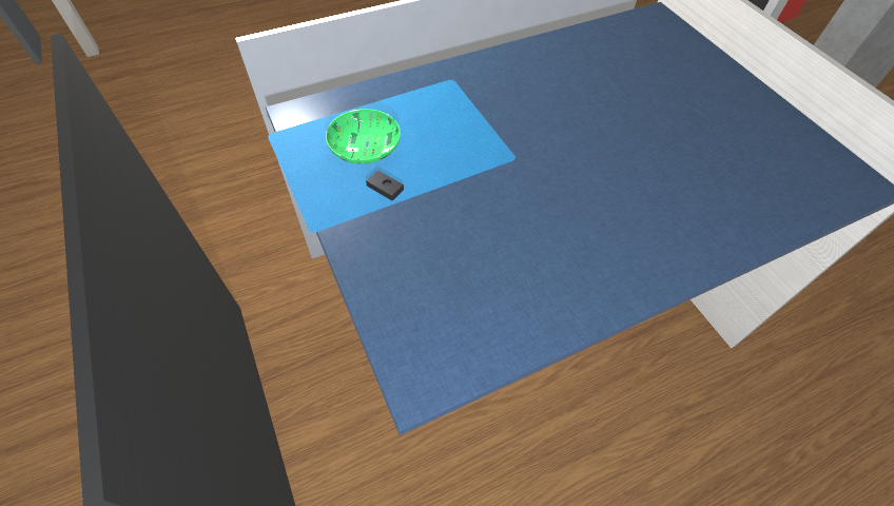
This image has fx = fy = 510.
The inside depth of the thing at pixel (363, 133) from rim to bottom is 4.2 centimeters.
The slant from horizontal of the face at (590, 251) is 0°.
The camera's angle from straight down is 35°.
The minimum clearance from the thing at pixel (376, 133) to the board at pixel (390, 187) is 2.0 centimeters.
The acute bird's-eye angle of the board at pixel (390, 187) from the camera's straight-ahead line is 57°.
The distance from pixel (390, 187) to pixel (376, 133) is 19.3 centimeters.
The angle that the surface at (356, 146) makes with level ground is 0°.
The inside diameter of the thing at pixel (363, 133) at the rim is 17.2 centimeters.
